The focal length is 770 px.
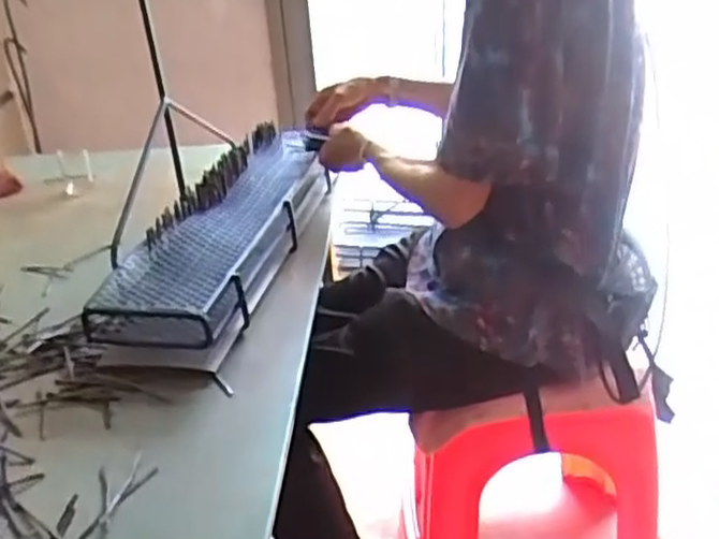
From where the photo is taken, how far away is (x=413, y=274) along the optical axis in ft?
3.752

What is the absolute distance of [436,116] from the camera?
135.8cm

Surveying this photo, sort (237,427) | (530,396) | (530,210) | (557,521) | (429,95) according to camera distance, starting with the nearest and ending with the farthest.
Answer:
1. (237,427)
2. (530,210)
3. (530,396)
4. (429,95)
5. (557,521)

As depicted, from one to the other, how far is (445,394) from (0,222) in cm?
85.9

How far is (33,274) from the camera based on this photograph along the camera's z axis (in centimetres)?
113.4

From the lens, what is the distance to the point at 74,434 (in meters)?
0.784

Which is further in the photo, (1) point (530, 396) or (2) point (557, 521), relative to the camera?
(2) point (557, 521)

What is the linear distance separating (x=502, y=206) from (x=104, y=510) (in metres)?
0.528

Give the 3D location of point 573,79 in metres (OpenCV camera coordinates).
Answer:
(0.229, -0.203, 0.820)

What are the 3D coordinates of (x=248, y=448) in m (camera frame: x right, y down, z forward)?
(-0.108, 0.174, 0.746)

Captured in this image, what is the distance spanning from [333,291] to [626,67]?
560 millimetres

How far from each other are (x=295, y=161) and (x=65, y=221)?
1.361 feet

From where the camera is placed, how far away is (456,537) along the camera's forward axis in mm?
1100

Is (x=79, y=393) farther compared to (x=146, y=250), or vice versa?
(x=146, y=250)

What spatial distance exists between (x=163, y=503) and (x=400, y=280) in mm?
625

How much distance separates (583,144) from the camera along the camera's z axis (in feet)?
2.848

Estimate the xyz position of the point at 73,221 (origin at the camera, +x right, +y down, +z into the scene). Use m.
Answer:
(-0.485, -0.081, 1.300)

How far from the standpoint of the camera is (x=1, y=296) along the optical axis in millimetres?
1054

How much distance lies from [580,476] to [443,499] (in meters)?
0.551

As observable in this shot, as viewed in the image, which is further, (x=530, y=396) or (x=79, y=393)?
(x=530, y=396)

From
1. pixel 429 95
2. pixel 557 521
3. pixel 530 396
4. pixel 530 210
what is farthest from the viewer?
pixel 557 521

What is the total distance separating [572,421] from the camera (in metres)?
1.015

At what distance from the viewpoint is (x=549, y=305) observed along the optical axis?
95.5cm
